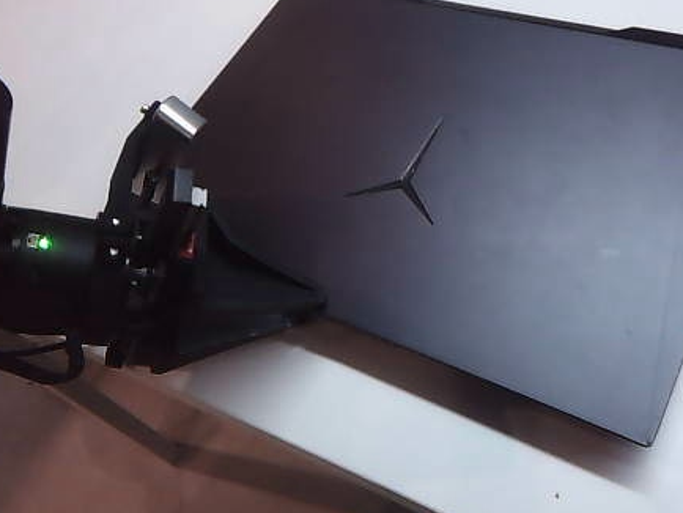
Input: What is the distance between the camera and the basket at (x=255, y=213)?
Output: I'd need a view that shows the basket, and this one doesn't.
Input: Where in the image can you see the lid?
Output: (x=532, y=189)
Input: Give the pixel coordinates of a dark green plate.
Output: I can't find the dark green plate in this picture.
